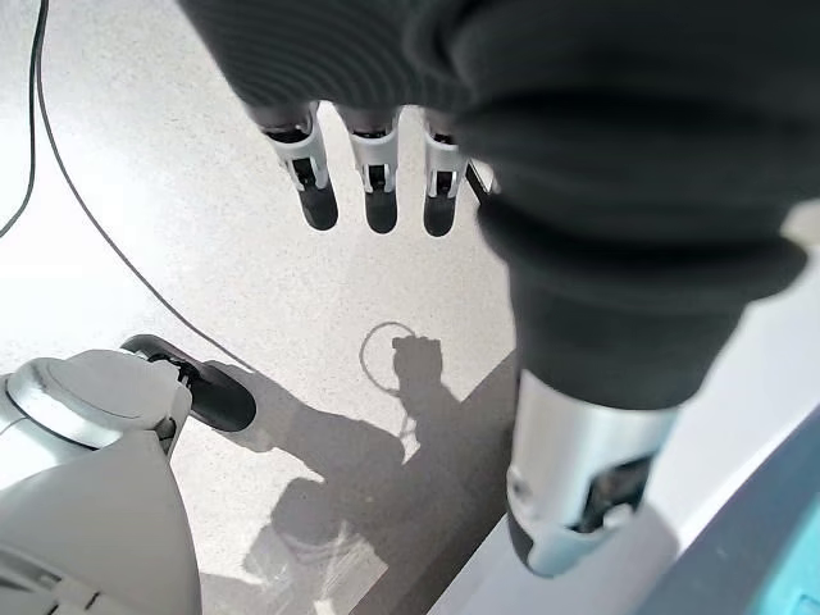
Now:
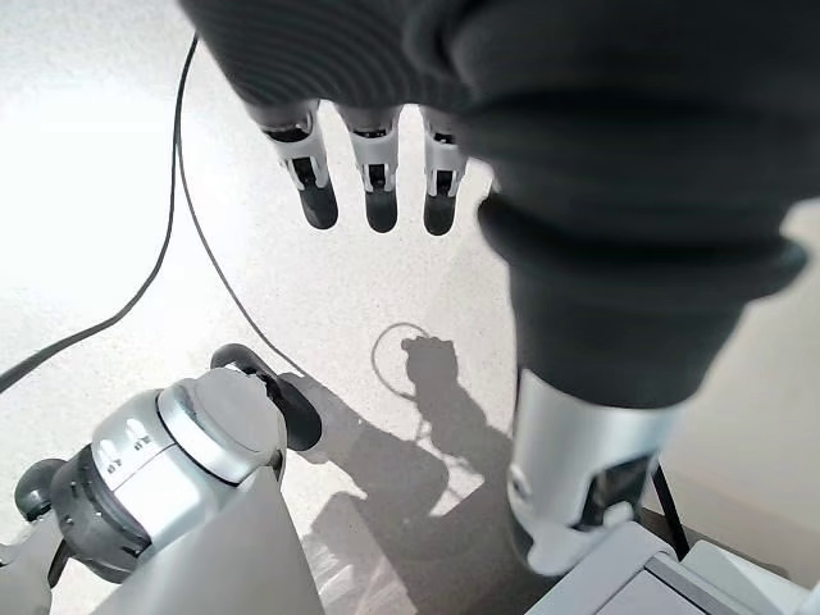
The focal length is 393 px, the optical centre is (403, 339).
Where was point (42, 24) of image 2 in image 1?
out of view
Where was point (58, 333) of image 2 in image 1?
out of view
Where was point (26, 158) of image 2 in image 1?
out of view
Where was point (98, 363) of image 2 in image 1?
out of view
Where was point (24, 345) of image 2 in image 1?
out of view
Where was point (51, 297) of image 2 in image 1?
out of view
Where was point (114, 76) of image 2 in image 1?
out of view
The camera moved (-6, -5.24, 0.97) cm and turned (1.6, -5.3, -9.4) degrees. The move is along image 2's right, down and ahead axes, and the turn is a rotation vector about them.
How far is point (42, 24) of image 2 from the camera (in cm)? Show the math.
In image 1: out of view, so can't triangulate
Estimated depth ≈ 49.7 cm
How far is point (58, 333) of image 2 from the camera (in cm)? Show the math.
In image 1: out of view, so can't triangulate
Estimated depth ≈ 50.4 cm
